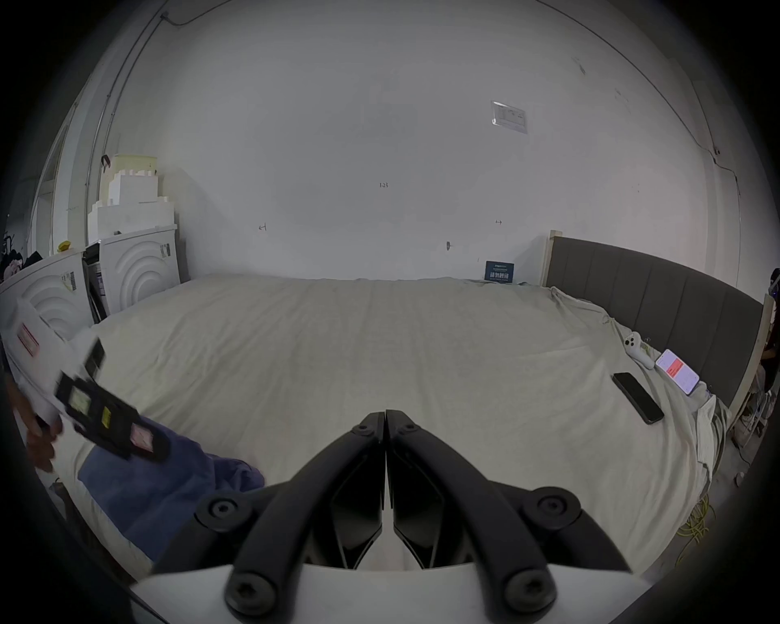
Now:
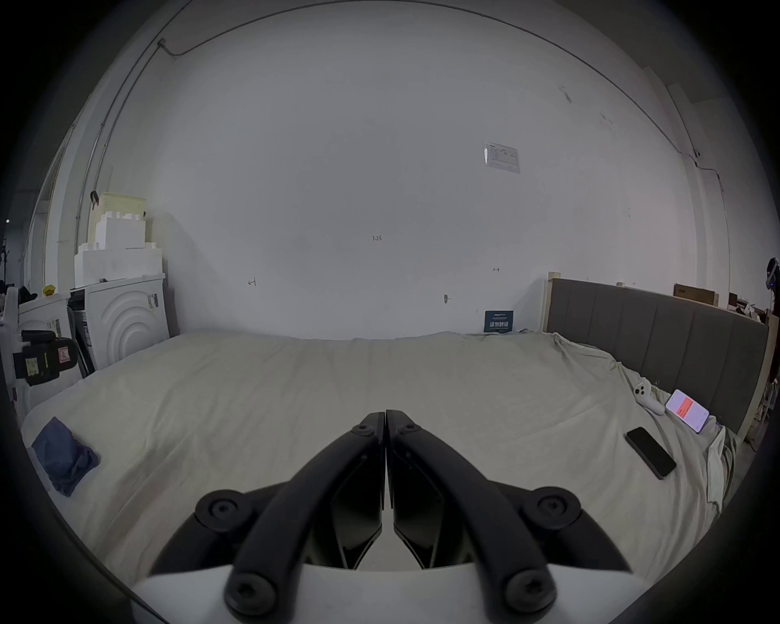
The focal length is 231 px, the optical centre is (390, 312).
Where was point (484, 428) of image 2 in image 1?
[474, 346]
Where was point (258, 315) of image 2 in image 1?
[268, 258]
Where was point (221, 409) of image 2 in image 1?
[232, 327]
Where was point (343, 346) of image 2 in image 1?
[348, 283]
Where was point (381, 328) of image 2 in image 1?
[385, 271]
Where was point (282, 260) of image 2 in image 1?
[293, 205]
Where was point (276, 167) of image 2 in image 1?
[288, 120]
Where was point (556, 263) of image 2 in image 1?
[559, 223]
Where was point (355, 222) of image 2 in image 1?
[363, 170]
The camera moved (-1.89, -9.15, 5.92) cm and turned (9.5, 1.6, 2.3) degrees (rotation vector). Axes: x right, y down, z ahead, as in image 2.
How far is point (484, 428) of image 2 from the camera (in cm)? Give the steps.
Match in image 1: (474, 346)
Lens distortion: too large to triangulate
Estimated depth: about 41.6 cm
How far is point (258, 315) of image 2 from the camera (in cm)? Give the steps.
Match in image 1: (268, 258)
Lens distortion: too large to triangulate
Estimated depth: about 105.7 cm
